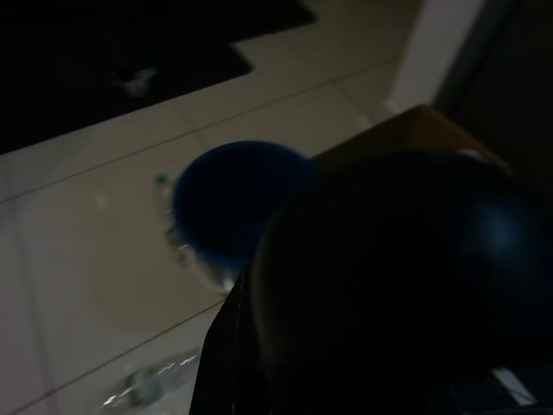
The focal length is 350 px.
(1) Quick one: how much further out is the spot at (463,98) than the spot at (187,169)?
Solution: roughly 28.8 cm
